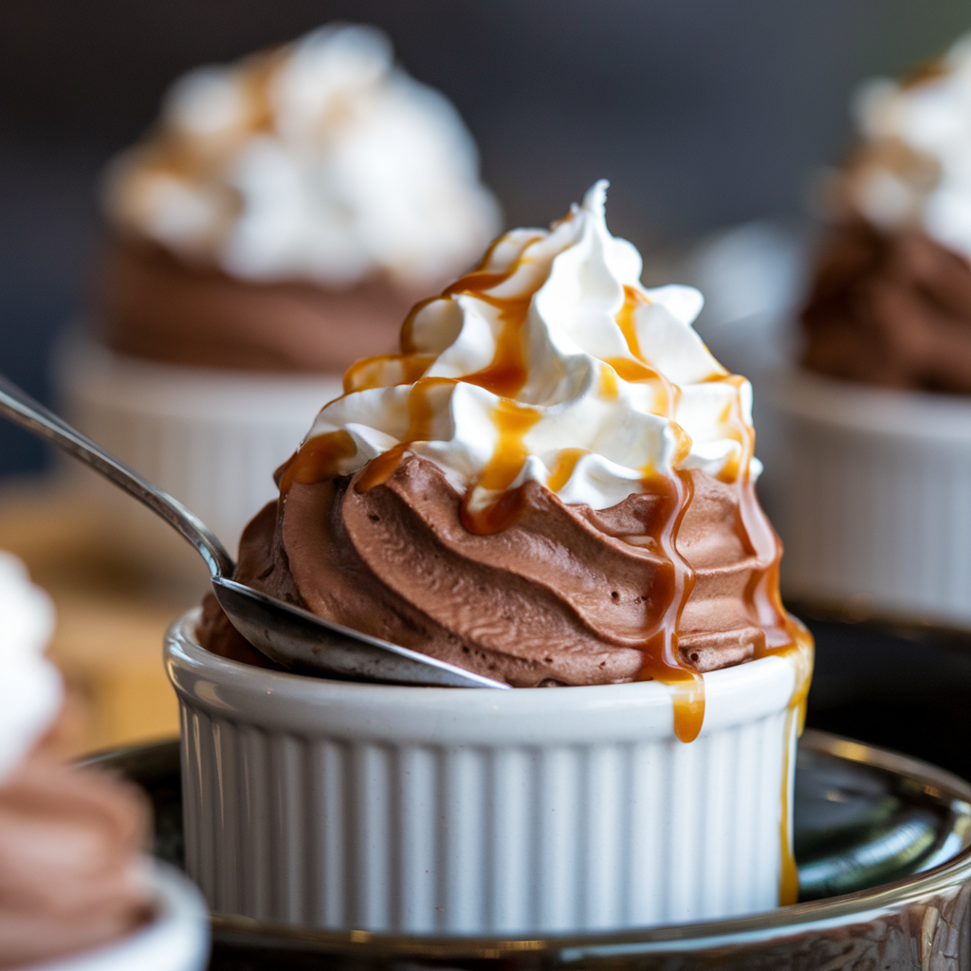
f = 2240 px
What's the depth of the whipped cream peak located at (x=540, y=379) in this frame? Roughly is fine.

around 32 centimeters

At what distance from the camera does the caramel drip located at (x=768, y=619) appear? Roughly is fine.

around 32 centimeters

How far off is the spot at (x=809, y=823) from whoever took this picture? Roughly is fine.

around 34 centimeters

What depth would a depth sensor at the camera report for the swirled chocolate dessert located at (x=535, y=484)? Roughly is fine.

around 30 centimeters

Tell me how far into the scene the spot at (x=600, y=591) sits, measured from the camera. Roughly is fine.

around 30 centimeters

